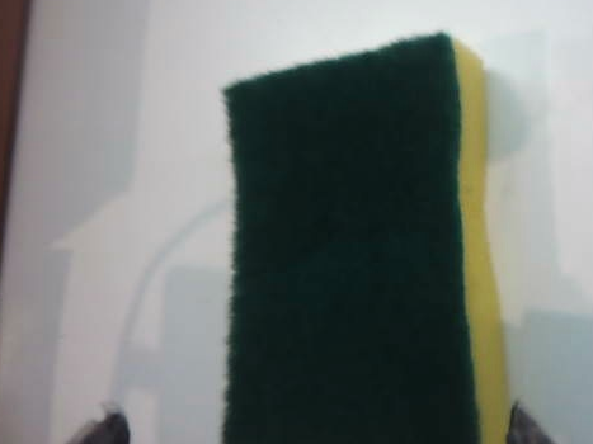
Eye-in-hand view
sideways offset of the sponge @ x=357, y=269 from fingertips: right 0.003 m
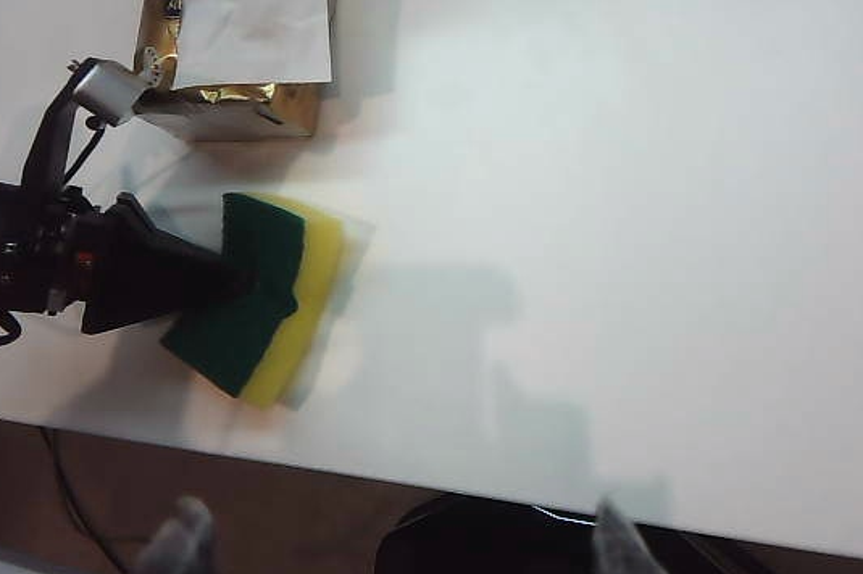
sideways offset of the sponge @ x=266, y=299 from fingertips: left 0.105 m
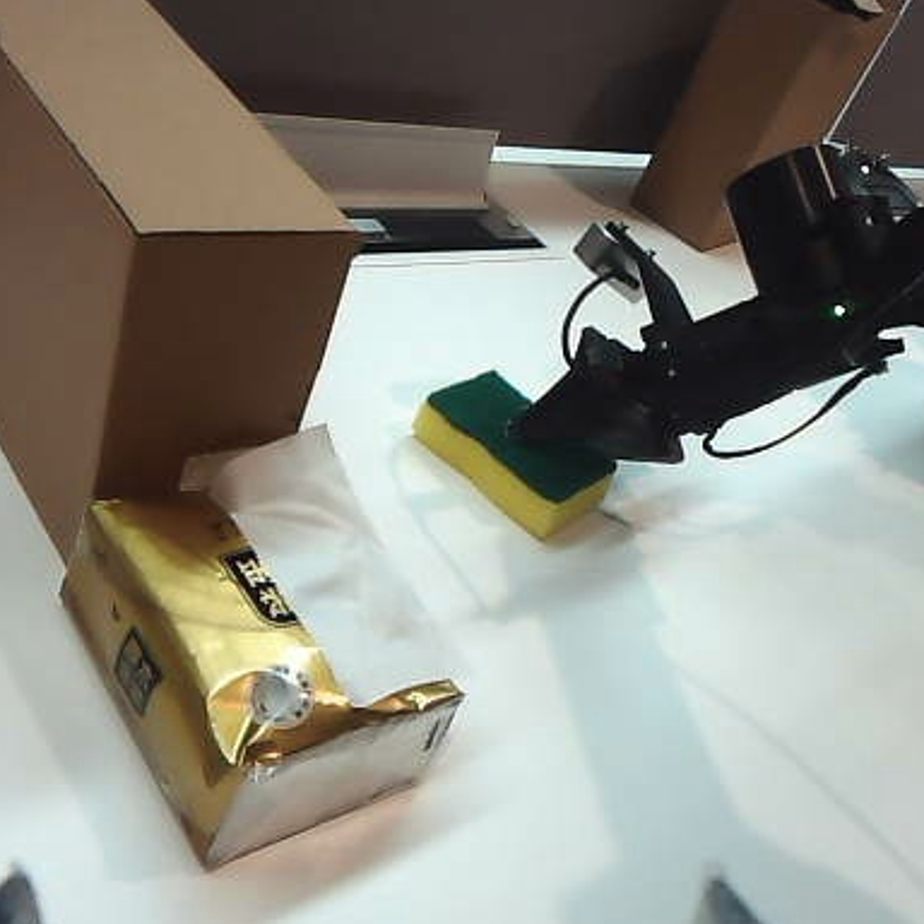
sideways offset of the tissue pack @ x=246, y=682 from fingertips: left 0.071 m
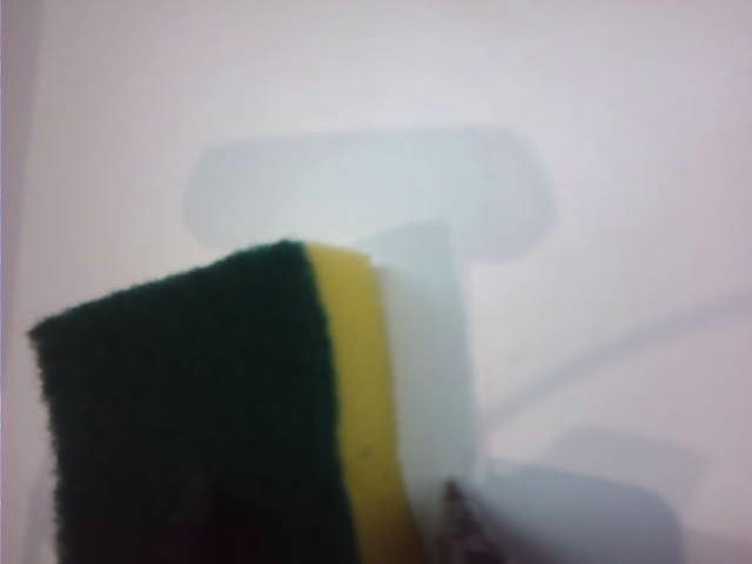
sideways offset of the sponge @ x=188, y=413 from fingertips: left 0.025 m
